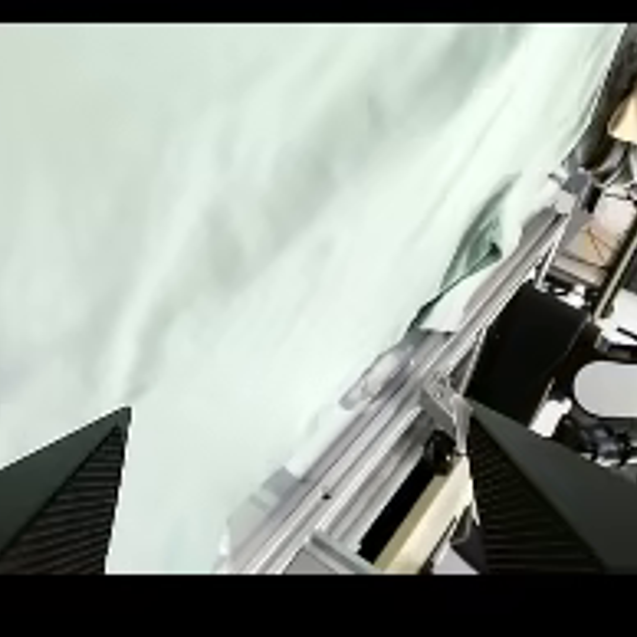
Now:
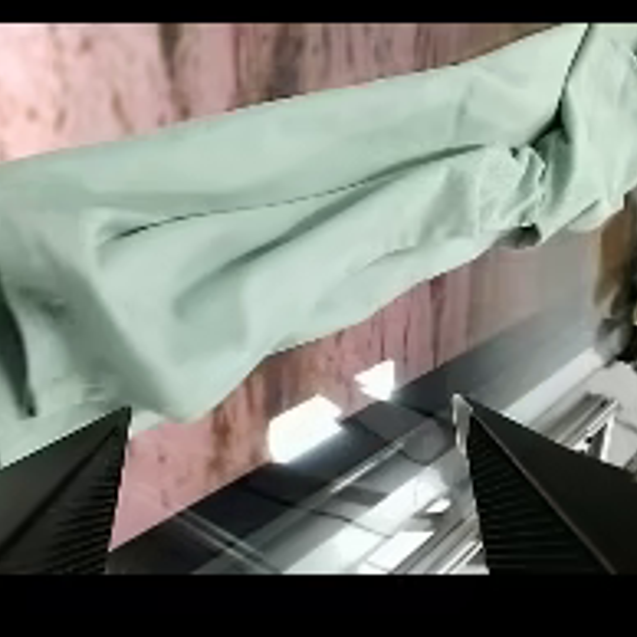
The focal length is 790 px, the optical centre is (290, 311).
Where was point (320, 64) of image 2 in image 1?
out of view
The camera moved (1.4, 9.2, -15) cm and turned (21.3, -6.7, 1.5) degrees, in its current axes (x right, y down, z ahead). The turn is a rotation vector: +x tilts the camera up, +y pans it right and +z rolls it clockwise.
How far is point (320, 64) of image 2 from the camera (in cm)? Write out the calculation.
Same point in image 1: out of view, so can't triangulate
Estimated depth ≈ 38.7 cm
